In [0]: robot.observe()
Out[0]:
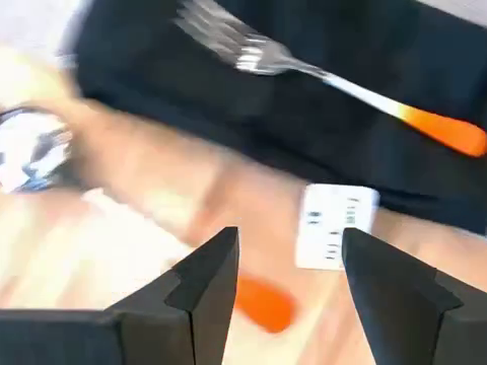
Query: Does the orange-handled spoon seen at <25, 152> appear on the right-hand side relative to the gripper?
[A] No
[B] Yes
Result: A
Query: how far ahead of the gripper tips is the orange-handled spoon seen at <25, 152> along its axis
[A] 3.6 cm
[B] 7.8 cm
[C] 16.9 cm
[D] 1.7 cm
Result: B
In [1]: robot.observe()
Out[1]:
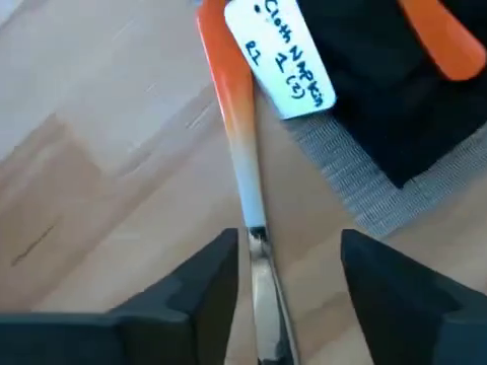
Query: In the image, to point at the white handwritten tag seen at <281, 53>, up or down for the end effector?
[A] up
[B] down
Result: A
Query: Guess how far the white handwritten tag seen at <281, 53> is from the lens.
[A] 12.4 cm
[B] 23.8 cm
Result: A
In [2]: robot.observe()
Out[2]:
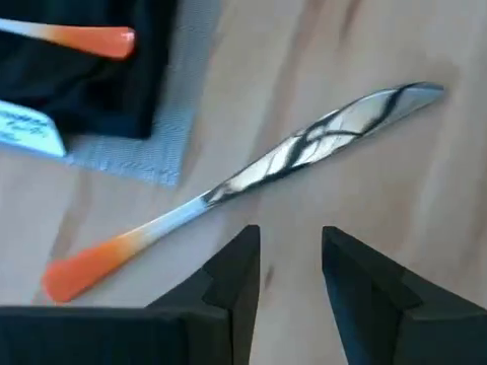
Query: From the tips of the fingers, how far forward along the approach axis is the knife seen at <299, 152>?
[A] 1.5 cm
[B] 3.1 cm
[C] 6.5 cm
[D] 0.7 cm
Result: C
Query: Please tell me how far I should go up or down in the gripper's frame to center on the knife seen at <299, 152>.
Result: Up: 1.4 cm
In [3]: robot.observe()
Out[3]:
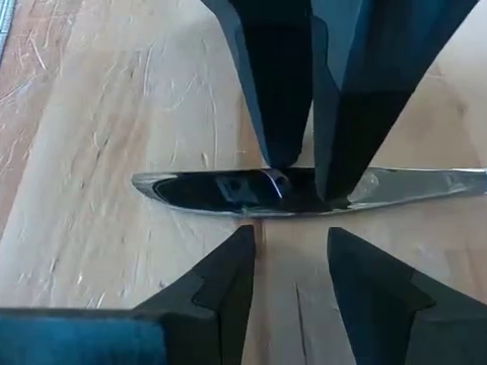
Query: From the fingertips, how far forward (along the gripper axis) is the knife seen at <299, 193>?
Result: 1.3 cm
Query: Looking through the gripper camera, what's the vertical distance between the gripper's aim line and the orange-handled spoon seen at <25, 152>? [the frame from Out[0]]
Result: Up: 1.1 cm
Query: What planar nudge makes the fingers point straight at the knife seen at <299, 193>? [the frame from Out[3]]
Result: Right: 0.4 cm, up: 1.3 cm
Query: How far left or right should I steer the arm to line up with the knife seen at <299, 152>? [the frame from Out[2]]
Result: Right: 0.9 cm
